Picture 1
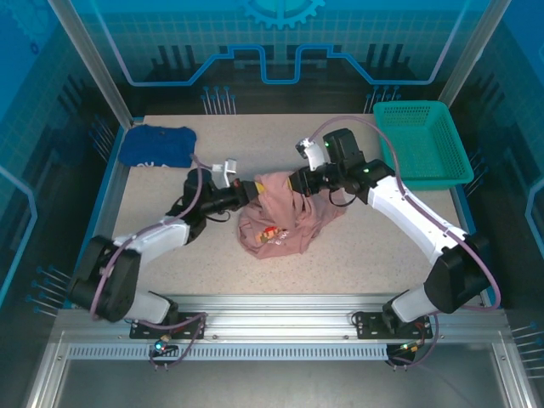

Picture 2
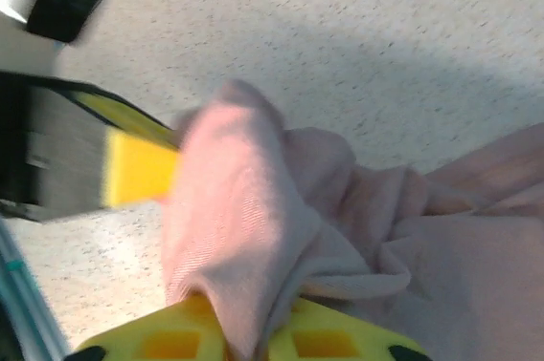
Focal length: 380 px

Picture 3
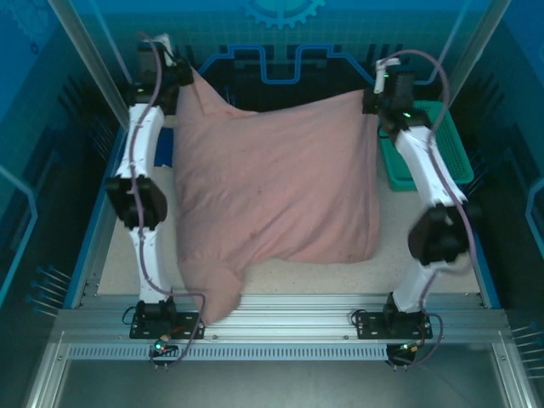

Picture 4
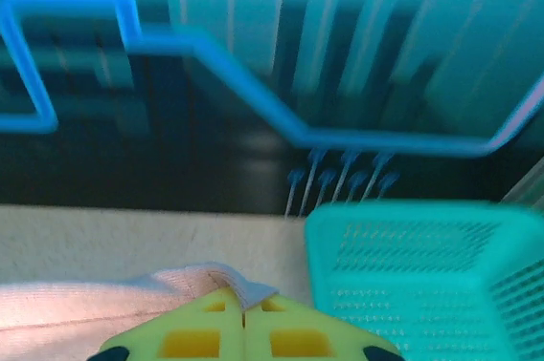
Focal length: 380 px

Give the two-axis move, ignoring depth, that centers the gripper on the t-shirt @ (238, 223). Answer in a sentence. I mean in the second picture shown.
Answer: The horizontal and vertical correction to target the t-shirt @ (238, 223) is 0.1 inches left and 0.8 inches up.
